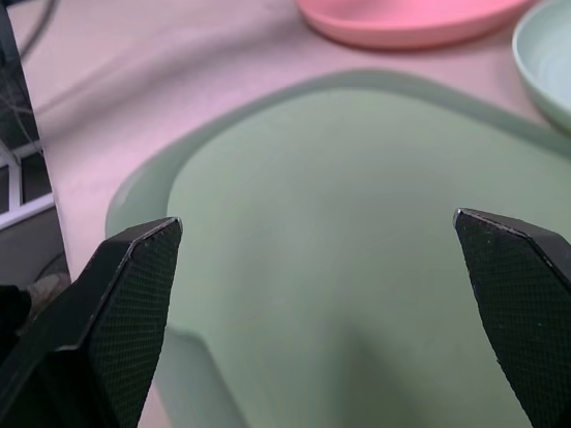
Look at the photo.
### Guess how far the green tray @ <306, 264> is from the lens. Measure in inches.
6.9

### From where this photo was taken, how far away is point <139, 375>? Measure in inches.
2.8

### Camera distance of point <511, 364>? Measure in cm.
7.9

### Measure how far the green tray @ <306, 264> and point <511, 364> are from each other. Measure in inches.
4.0

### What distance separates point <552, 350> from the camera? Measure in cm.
6.8

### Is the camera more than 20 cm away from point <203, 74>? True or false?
true

